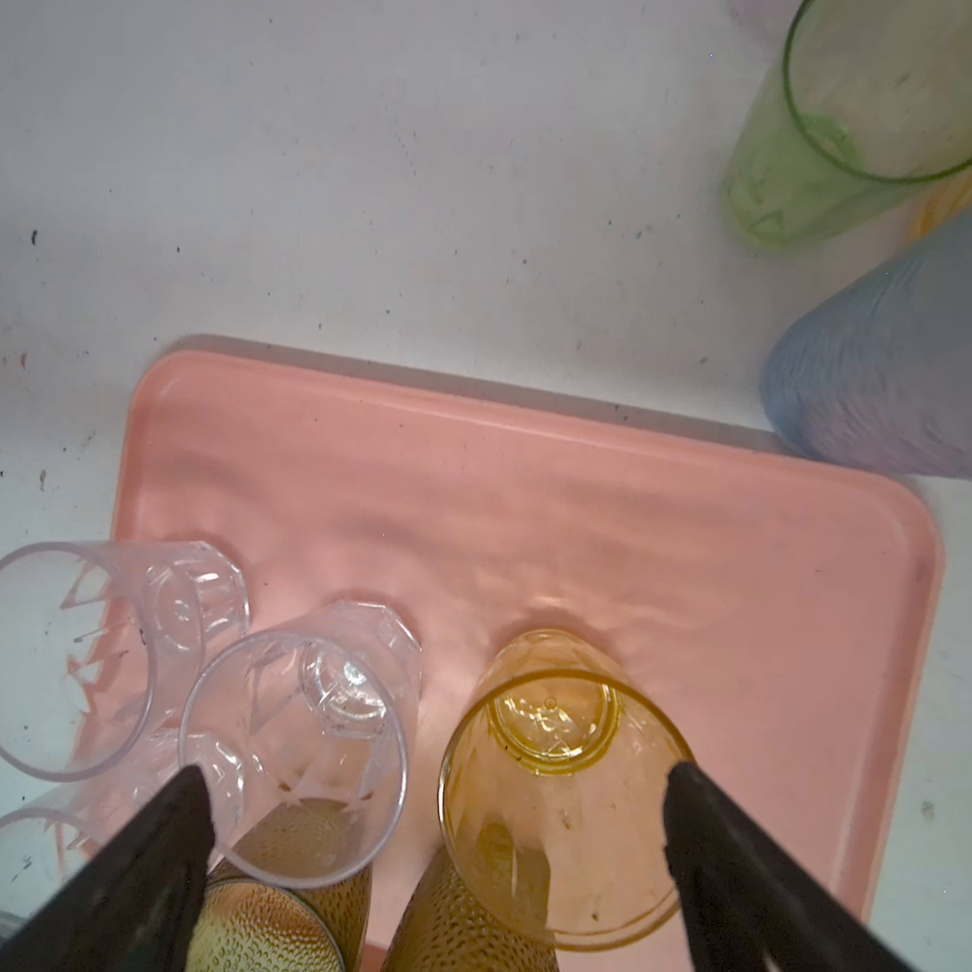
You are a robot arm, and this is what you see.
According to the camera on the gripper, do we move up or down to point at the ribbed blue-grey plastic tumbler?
Up
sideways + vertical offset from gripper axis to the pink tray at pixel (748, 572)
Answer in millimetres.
Right 144mm / down 57mm
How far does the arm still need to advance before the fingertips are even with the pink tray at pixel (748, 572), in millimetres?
146mm
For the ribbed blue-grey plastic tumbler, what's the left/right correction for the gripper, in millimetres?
Right 125mm
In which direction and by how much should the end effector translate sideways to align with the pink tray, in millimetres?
Right 144mm
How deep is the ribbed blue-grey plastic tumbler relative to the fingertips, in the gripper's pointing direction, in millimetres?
68mm
